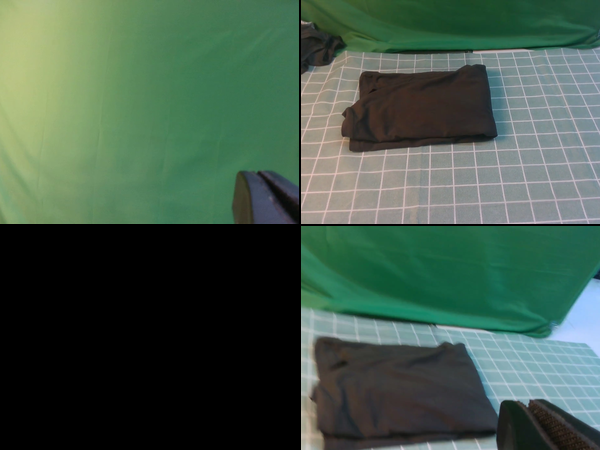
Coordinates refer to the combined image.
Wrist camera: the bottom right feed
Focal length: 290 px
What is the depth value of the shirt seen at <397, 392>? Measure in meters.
0.508
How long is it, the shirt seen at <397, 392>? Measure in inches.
13.0
